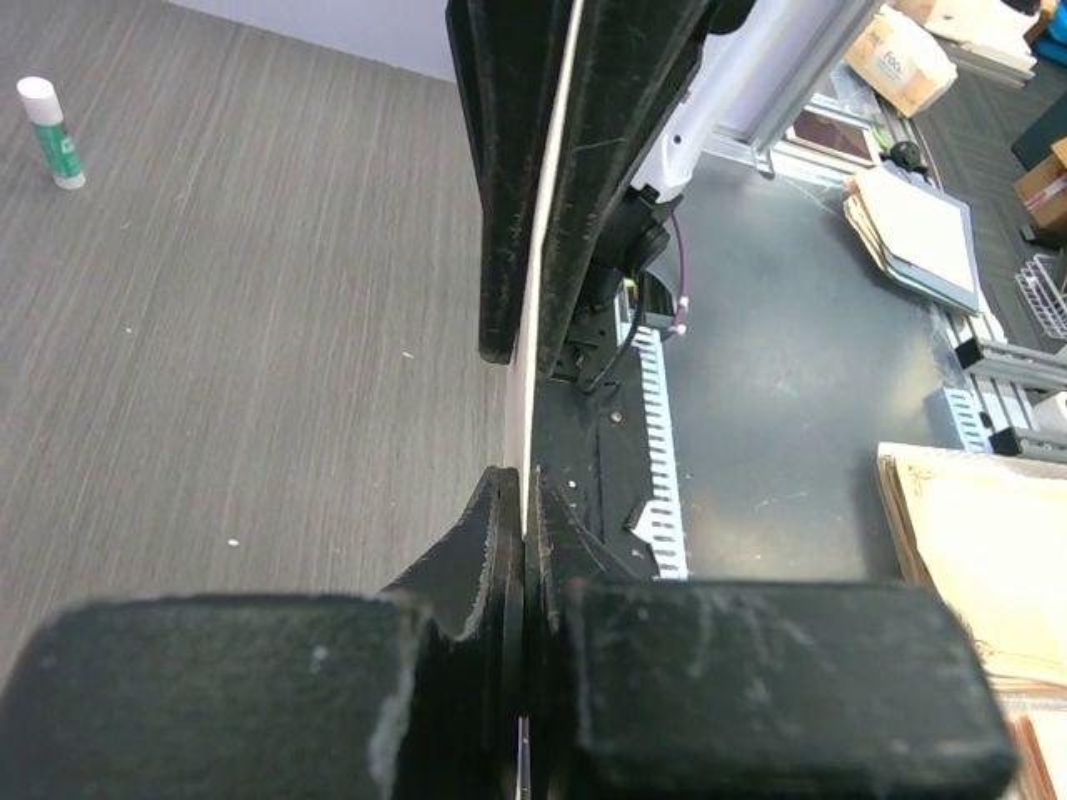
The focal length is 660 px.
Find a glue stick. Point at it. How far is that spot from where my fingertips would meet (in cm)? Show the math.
Where the fingertips would meet: at (520, 483), depth ≈ 14.9 cm
Glue stick: at (35, 90), depth ≈ 42.6 cm
Ahead = object depth − fingertip depth = 42.6 − 14.9 = 27.7 cm
Right of the fingertips ≈ -32.5 cm
Down from the fingertips ≈ -22.4 cm
Distance = √(ahead² + right² + down²) = √(27.7² + (-32.5)² + (-22.4)²) = 48.2 cm
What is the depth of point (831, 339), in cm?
67.4
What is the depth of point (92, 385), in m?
0.426
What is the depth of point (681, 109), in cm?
42.0
